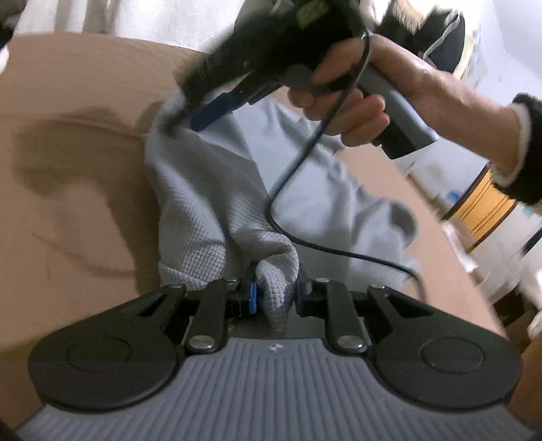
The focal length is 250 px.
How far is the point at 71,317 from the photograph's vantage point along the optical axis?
110mm

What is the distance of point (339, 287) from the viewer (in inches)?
3.94

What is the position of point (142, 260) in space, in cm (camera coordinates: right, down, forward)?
(-9.4, 2.3, 16.1)

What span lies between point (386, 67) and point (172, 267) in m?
0.206

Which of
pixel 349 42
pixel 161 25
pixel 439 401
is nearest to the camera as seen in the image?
pixel 439 401

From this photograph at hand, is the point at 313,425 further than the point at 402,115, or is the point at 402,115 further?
the point at 402,115

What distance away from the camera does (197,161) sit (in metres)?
0.180

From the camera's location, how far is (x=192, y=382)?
1.95 inches

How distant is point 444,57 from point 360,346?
1885mm

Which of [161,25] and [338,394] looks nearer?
[338,394]

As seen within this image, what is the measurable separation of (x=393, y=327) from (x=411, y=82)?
0.601 ft

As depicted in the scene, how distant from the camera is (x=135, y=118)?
10.08 inches

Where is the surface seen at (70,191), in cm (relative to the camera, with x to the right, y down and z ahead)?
(-17.2, -3.0, 16.0)

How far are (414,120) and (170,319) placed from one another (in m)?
0.201

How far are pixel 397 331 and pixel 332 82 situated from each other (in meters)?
0.168

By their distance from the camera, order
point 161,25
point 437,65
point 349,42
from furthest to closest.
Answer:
point 437,65, point 161,25, point 349,42

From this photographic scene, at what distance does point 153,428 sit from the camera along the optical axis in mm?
35

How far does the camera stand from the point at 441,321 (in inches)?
2.52

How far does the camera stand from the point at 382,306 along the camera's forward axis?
0.080 m

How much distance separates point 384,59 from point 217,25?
692mm

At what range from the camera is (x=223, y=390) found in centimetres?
4.8

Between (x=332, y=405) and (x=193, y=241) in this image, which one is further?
(x=193, y=241)

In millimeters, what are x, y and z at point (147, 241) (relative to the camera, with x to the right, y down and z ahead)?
(-95, 11, 172)
